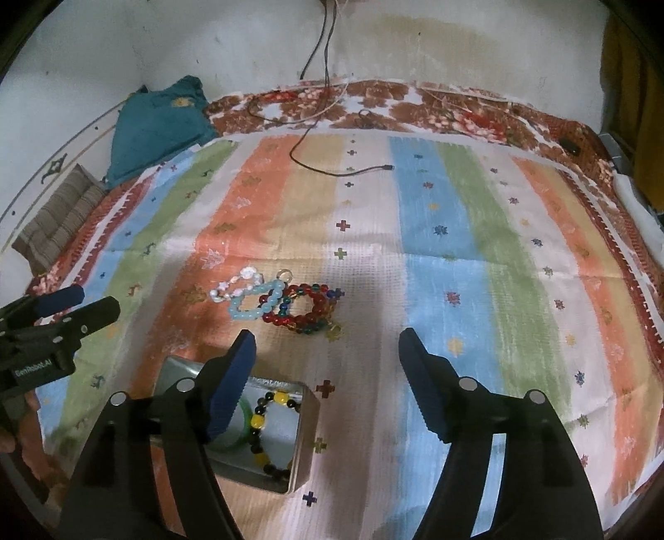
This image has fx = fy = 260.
(1) please estimate depth for the metal tin at x=305, y=432
Give it in cm.
Solution: I'd say 17 cm.
(2) closer one? point x=450, y=72 / point x=359, y=311
Solution: That would be point x=359, y=311.
(3) For the log: distance between point x=450, y=72 and the metal tin at x=305, y=432 (cm)?
Solution: I'd say 104 cm.
(4) the camera and point x=137, y=296 less than 70 cm apart?
Solution: Yep
(5) hey which is further back, point x=159, y=312 or point x=161, y=392
Solution: Looks like point x=159, y=312.
(6) Which is the more distant of point x=418, y=189 and point x=294, y=302?
Solution: Point x=418, y=189, by depth.
